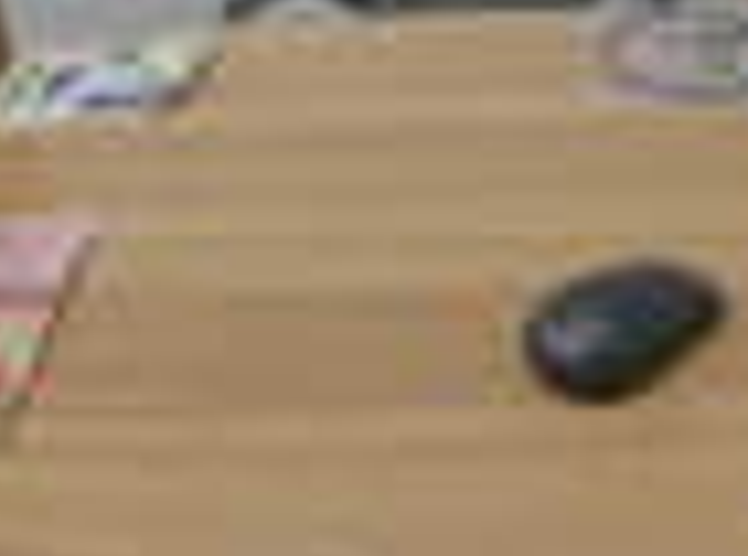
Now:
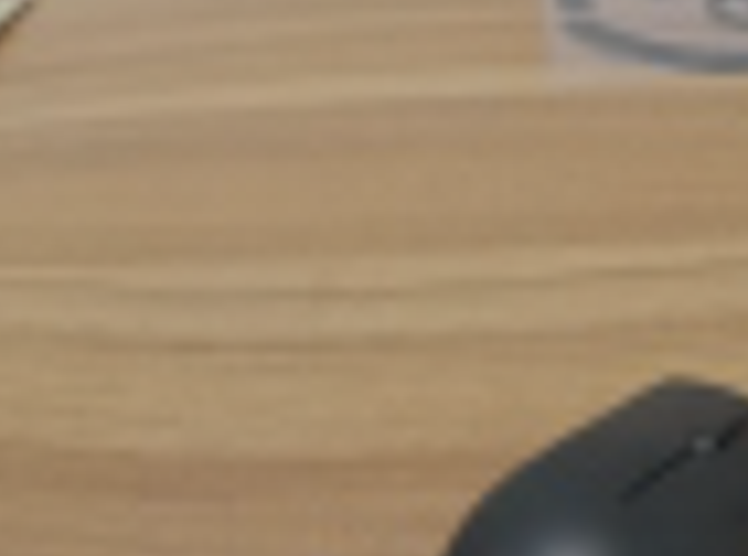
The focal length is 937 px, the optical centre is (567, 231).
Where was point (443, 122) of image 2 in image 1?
[523, 130]
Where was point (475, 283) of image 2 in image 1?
[543, 215]
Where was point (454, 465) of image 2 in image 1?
[532, 296]
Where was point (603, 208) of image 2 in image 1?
[618, 178]
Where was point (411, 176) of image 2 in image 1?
[505, 159]
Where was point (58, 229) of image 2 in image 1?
[286, 186]
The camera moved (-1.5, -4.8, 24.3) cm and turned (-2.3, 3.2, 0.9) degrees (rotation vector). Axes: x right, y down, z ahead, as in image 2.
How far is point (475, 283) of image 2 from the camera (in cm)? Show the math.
Same point in image 1: (543, 215)
Lens distortion: small
Corrected for the turn = (543, 215) rotated by (2.3, -3.2, -0.9) degrees = (490, 178)
Shift in y = 178 − 283 = -105 px
Pixels from centre = 178 − 231 = -53 px
Depth = (focal length × move down − pixels from centre × move ahead) / shift = (937 × (-4.8) − (-53) × 24.3) / (-105) = (-4497.6 − (-1287.9)) / (-105) = -3209.7 / (-105) = 30.6 cm
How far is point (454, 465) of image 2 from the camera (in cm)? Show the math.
Same point in image 1: (532, 296)
Lens distortion: small
Corrected for the turn = (532, 296) rotated by (2.3, -3.2, -0.9) degrees = (480, 259)
Shift in y = 259 − 465 = -206 px
Pixels from centre = 259 − 231 = 28 px
Depth = (focal length × move down − pixels from centre × move ahead) / shift = (937 × (-4.8) − 28 × 24.3) / (-206) = (-4497.6 − 680.4) / (-206) = -5178 / (-206) = 25.1 cm
